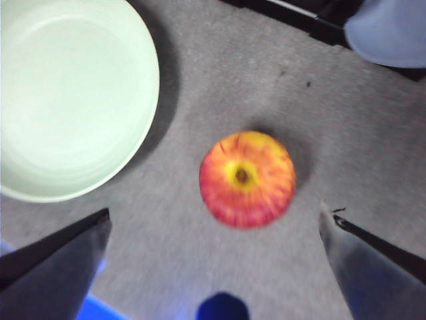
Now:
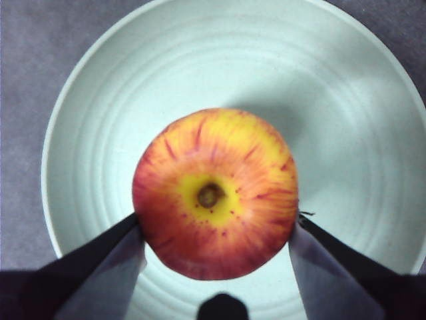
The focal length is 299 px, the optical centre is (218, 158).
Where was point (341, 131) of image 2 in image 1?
[111, 43]
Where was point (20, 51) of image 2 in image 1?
out of view
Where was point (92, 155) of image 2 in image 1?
out of view
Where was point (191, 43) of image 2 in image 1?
[24, 28]
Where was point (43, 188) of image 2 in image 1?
out of view
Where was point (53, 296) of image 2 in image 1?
on the gripper
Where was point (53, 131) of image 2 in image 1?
out of view
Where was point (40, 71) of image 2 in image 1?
out of view
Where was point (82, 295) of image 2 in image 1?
on the gripper
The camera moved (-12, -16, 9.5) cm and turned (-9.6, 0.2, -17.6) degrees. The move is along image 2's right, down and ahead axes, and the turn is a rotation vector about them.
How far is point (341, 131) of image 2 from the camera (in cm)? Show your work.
In image 1: (111, 43)
Lens distortion: small
With the camera's turn undone = (111, 43) rotated by (9.6, -0.2, 17.6) degrees = (151, -50)
Parallax in x = 151 - 341 = -190 px
Pixels from centre = 151 - 218 = -67 px
Depth = (focal length * move right - pixels from centre * move ahead) / parallax = (299 * (-12) - (-67) * 9.5) / (-190) = (-3588 - (-636.5)) / (-190) = -2951.5 / (-190) = 15.5 cm
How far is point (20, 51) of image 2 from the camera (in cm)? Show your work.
In image 1: out of view, so can't triangulate
Estimated depth ≈ 18.6 cm
